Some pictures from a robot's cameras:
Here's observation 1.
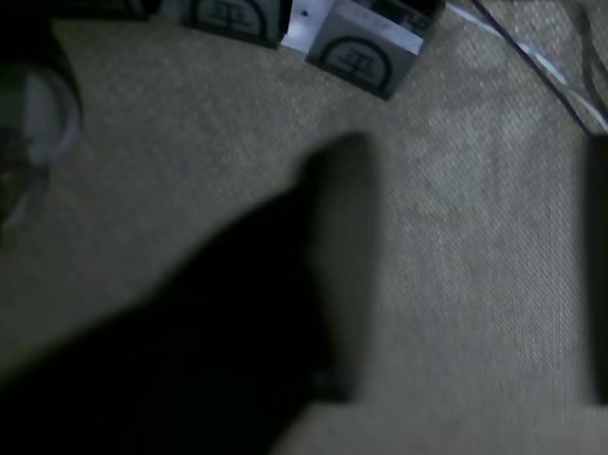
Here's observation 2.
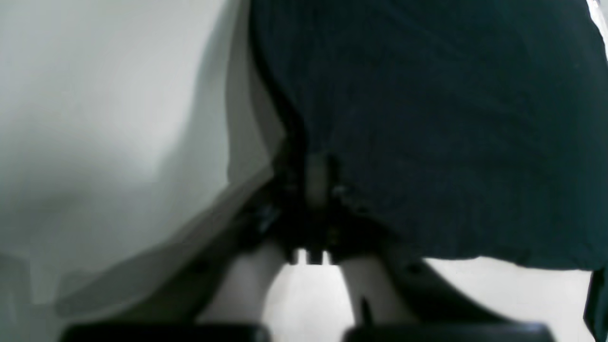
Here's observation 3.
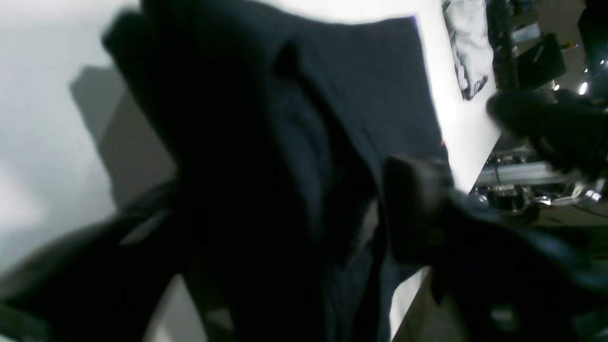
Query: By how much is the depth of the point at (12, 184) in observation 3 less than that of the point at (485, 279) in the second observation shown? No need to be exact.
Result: 10 centimetres
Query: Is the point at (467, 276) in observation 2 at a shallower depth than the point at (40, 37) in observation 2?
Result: nope
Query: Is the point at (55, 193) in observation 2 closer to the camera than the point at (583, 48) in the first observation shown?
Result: yep
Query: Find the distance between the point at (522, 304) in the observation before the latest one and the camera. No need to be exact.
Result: approx. 20 centimetres
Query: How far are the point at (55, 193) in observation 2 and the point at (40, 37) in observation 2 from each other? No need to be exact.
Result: approx. 5 centimetres
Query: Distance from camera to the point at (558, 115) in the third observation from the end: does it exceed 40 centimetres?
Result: yep
